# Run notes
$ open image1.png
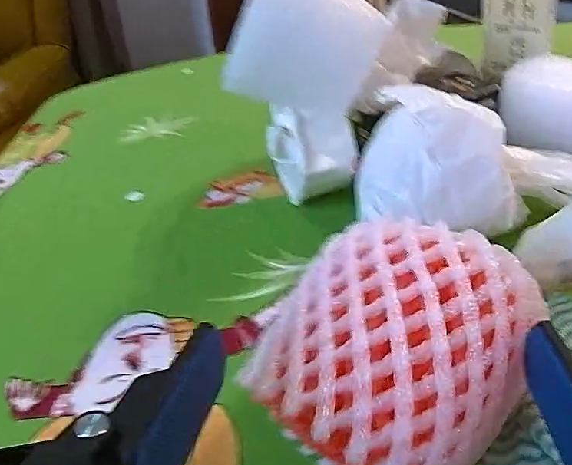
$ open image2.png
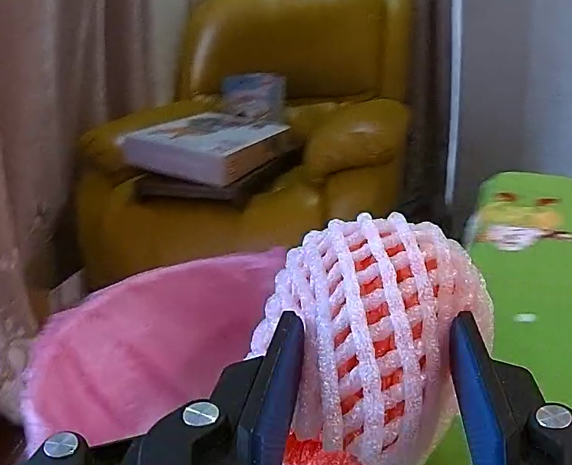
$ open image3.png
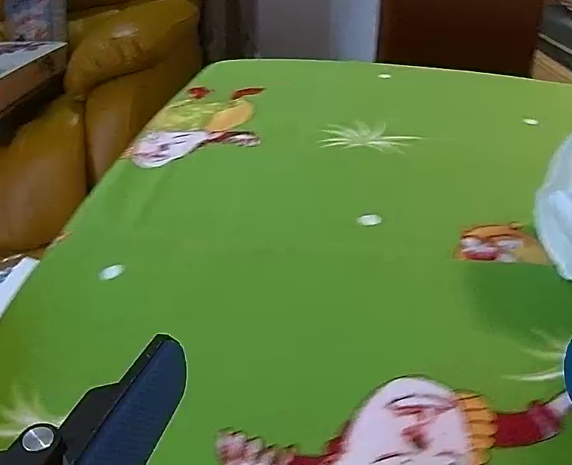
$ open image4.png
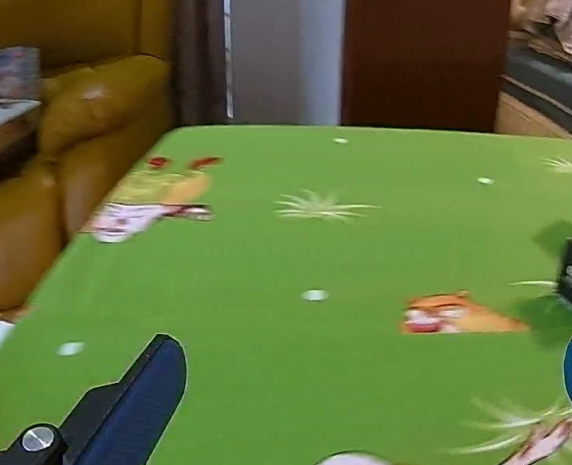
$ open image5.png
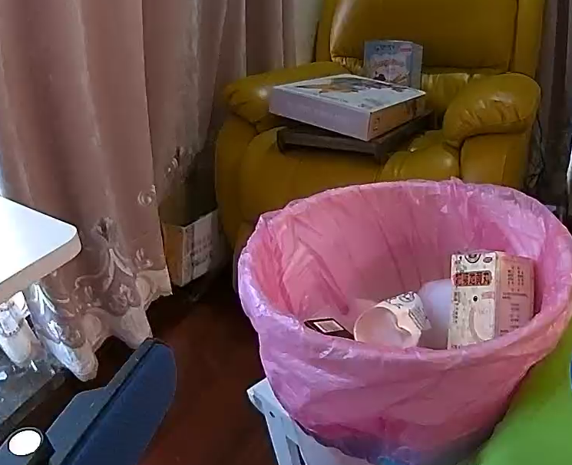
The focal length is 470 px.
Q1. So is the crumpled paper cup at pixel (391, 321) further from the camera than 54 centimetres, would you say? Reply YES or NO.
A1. NO

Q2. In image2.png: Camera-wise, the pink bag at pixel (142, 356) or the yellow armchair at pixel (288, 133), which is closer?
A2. the pink bag

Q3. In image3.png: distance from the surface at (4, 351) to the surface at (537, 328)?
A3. 25.4 centimetres

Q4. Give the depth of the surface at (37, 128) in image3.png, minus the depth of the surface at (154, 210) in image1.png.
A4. 60.0 centimetres

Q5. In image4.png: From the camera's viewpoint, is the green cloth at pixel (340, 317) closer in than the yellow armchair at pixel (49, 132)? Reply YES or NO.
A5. YES

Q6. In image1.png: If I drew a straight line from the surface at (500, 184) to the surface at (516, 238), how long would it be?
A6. 4.4 centimetres

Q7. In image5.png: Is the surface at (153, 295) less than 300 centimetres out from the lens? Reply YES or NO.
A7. YES

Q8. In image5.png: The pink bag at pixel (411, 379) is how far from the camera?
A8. 23.2 centimetres

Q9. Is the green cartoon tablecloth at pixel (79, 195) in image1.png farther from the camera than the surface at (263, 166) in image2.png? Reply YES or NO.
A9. NO

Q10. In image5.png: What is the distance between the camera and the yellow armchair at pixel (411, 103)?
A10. 123.4 centimetres

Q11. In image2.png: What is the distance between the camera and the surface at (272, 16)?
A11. 149.0 centimetres

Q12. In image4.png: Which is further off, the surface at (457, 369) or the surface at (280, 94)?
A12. the surface at (280, 94)

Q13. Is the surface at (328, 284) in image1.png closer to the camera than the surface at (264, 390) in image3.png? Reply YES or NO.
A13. YES

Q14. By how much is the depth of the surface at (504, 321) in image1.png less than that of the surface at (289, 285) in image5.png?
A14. 30.4 centimetres

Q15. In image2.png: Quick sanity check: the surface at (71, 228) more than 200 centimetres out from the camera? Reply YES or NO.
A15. NO

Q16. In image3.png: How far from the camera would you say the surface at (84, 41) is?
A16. 87.6 centimetres

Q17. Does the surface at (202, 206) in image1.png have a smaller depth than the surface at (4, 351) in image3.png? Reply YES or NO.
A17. NO

